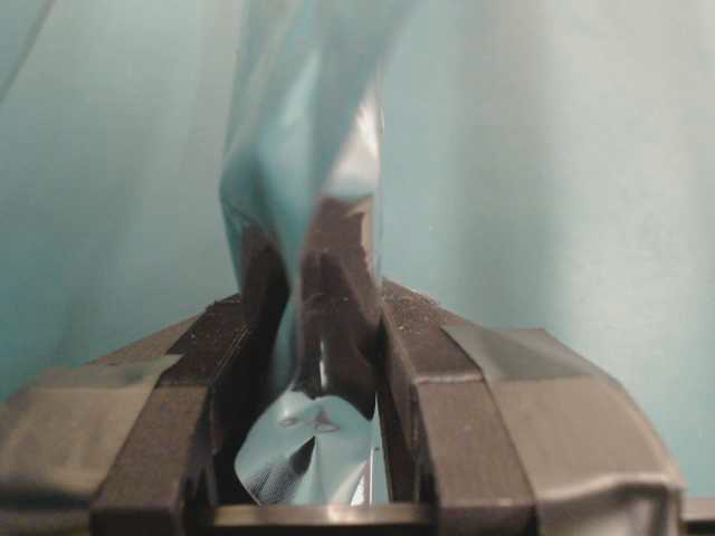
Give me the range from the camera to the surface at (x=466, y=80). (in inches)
7.4in
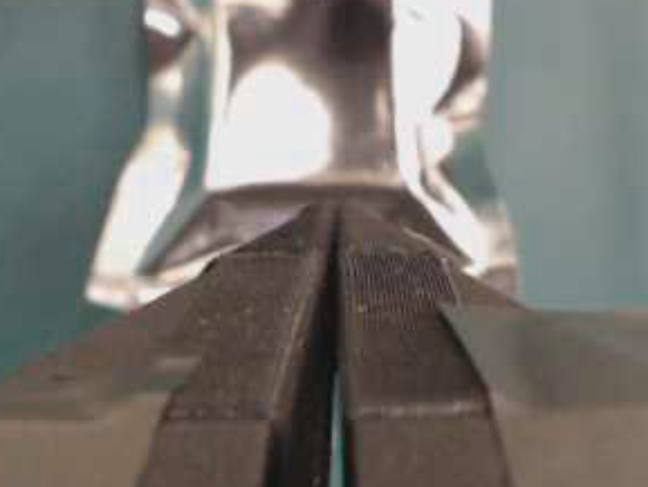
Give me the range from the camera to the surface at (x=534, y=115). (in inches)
16.2in
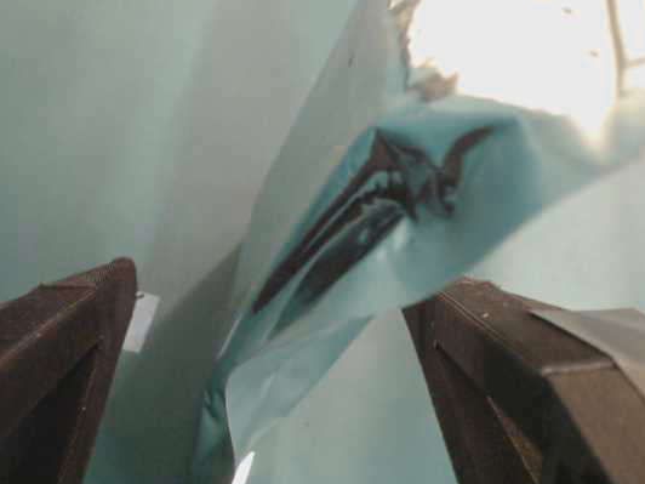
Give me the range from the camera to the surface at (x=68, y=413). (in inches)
4.7in
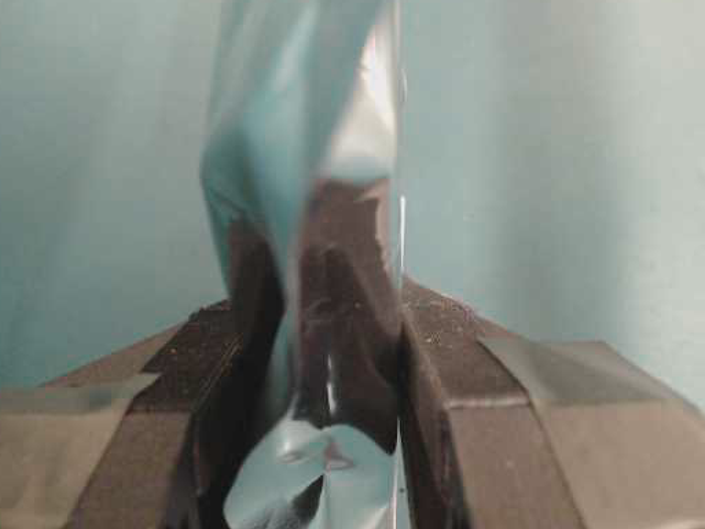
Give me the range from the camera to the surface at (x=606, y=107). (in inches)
7.2in
